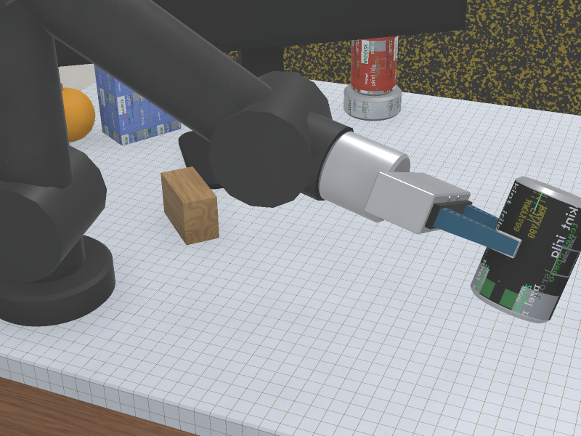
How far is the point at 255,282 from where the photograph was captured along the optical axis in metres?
0.932

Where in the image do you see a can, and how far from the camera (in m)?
(537, 254), 0.745 m

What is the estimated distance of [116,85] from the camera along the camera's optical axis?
1195 millimetres

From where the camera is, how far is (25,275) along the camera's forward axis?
2.785 feet

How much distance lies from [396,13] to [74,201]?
0.517 meters

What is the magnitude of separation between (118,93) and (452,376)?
0.632 metres

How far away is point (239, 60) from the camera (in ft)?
3.799

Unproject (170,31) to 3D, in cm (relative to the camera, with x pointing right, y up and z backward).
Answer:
(-10.5, 16.3, -78.8)

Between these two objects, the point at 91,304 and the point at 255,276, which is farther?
the point at 255,276

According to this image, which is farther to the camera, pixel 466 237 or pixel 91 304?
pixel 91 304

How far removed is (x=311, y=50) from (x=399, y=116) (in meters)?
0.265

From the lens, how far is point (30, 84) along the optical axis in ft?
2.559

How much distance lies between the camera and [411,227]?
2.458 feet

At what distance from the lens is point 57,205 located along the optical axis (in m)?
0.825

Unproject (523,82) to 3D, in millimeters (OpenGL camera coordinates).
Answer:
(360, 210, -1391)

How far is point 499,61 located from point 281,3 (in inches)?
17.24

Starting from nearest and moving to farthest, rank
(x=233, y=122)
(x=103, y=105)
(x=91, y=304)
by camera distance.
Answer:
(x=233, y=122) < (x=91, y=304) < (x=103, y=105)

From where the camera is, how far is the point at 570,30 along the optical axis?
4.357ft
